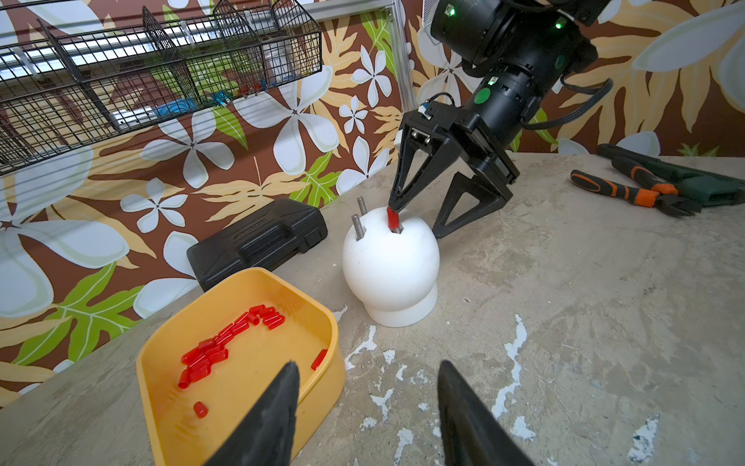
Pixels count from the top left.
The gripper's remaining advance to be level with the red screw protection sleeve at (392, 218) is 178 millimetres.
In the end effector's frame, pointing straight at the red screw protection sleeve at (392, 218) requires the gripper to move down.
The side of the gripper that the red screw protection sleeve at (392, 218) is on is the right.
